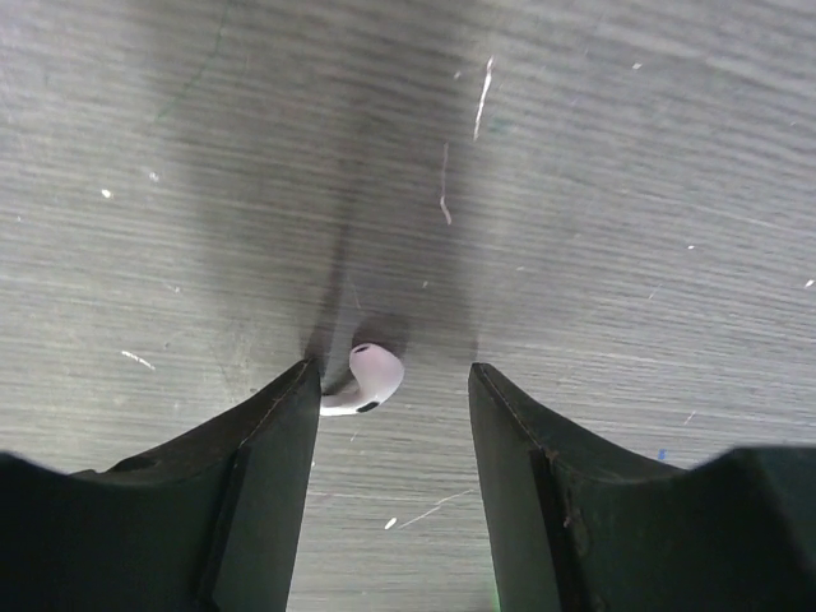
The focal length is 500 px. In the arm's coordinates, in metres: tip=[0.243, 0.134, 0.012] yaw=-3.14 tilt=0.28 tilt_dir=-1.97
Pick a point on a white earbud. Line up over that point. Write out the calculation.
White earbud: pixel (378, 372)
Spot straight below the gripper: (393, 371)
Offset right in the image ~ -0.005 m
Offset up in the image ~ 0.002 m
Image right, in the arm's axes = (cos(yaw), sin(yaw)) = (cos(-3.14), sin(-3.14)) = (-1.000, -0.002)
Image up, in the arm's axes = (-sin(yaw), cos(yaw)) = (0.002, -1.000)
Move = offset right * image right + offset up * image up = -0.005 * (-1.000, -0.002) + 0.002 * (0.002, -1.000) = (0.005, -0.002) m
Goal = tip + move = (0.243, 0.134) + (0.005, -0.002) = (0.248, 0.132) m
Distance to move = sqrt(0.005**2 + (-0.002)**2) = 0.005 m
Lined up before the move (within 0.02 m)? 0.005 < 0.02, so yes
